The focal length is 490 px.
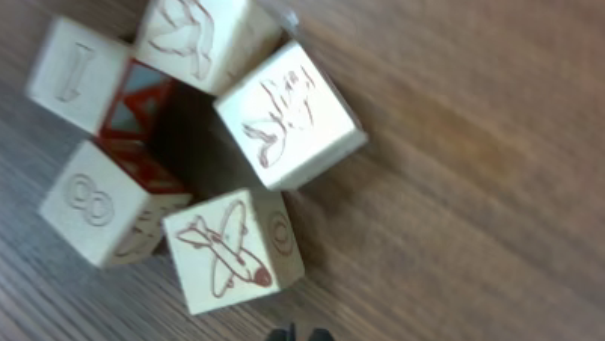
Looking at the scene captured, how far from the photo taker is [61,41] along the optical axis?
154mm

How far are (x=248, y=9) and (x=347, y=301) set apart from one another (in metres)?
0.10

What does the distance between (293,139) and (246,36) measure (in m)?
0.04

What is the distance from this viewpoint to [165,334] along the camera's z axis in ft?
0.58

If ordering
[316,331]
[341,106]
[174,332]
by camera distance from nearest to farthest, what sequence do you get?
[316,331] < [341,106] < [174,332]

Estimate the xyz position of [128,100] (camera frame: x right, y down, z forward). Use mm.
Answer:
(-56, -23, 158)

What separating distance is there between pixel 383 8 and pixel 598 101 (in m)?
0.07

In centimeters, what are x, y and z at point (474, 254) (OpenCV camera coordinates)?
(5.3, 2.6, 15.1)

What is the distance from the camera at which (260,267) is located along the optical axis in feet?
0.45

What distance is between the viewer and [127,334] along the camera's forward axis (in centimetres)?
18.1

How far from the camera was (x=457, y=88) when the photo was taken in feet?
0.50

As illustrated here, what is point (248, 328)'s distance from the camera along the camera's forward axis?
0.555 feet

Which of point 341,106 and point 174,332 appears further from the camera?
point 174,332

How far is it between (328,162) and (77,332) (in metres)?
0.12

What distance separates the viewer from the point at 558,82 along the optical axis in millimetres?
146

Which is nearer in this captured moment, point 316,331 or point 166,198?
point 316,331

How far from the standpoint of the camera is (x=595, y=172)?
143 millimetres

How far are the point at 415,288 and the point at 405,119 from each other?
54 mm

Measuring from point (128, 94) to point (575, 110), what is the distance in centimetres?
13.7

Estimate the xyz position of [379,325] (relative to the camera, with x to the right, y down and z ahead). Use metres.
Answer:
(0.025, 0.050, 0.158)

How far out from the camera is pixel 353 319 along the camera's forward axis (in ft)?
0.53

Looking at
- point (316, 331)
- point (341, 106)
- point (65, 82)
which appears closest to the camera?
point (316, 331)

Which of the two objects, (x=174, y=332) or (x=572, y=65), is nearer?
(x=572, y=65)
